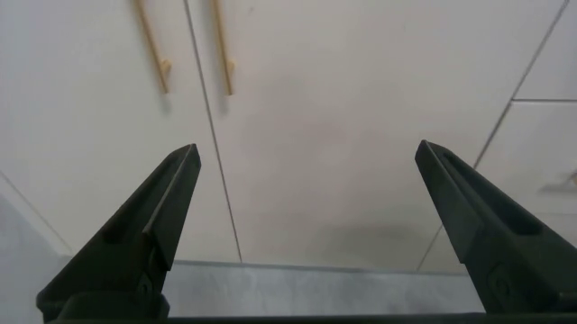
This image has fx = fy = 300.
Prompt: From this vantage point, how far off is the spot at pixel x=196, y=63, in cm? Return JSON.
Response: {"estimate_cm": 35.4}

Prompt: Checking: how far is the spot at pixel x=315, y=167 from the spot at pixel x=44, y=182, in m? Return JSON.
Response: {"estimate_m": 0.483}

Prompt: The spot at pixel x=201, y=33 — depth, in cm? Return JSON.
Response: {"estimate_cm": 32.8}

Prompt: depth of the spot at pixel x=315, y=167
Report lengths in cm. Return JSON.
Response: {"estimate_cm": 46.6}

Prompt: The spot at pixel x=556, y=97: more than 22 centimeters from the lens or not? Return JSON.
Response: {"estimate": true}

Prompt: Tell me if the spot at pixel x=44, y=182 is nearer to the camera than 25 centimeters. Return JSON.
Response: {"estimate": false}

